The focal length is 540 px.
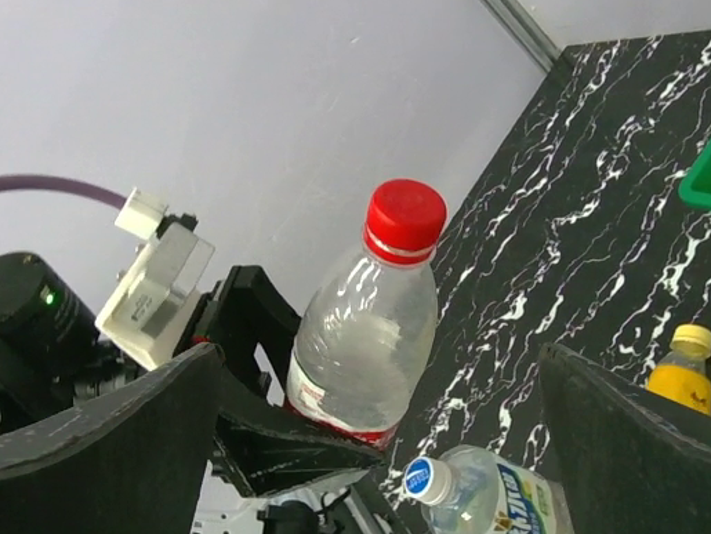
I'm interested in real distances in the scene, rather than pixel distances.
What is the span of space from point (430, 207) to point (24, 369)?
0.736 ft

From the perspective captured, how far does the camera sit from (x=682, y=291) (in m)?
0.499

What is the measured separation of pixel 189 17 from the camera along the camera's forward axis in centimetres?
70.6

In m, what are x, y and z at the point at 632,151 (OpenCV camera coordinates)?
(0.336, -0.141, 0.638)

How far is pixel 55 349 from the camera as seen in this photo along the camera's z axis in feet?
0.949

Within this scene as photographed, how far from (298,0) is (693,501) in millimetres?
789

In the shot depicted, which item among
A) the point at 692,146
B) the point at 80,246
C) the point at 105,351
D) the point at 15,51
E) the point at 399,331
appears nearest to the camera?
the point at 399,331

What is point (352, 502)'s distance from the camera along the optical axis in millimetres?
695

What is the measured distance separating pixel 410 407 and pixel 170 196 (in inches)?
17.09

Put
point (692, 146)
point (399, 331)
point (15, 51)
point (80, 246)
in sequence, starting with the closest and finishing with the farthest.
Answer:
point (399, 331) → point (692, 146) → point (15, 51) → point (80, 246)

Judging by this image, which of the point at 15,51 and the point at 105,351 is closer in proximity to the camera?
the point at 105,351

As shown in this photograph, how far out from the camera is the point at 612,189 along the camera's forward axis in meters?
0.633

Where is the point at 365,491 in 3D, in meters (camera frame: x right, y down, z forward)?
(0.013, 0.296, 0.699)

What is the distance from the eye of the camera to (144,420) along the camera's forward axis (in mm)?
101

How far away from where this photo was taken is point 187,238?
26.2cm

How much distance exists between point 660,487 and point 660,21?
78.1 cm

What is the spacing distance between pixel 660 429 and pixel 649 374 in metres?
0.463

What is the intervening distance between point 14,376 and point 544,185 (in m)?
0.646

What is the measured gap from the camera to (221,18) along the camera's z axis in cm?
71.9

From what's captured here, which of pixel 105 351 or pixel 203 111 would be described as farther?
pixel 203 111

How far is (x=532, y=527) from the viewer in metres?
0.384

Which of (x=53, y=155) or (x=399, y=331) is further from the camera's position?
(x=53, y=155)

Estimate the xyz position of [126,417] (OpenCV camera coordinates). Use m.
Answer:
(-0.040, 0.026, 0.095)
